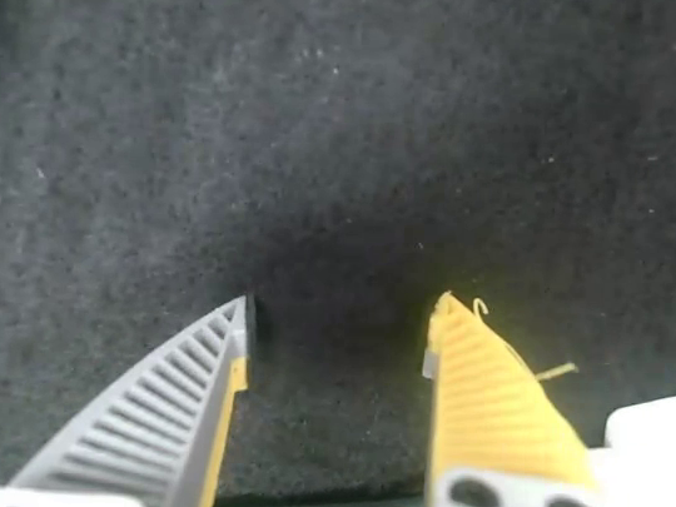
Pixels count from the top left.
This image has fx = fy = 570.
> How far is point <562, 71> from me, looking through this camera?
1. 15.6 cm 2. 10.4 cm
2
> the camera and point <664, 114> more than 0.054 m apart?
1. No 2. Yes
2
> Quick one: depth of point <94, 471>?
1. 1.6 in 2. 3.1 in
2
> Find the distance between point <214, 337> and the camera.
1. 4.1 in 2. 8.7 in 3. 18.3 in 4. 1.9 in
1
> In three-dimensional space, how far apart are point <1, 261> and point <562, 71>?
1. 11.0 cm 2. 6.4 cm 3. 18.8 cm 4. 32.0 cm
1
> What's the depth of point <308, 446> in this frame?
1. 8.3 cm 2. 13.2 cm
2
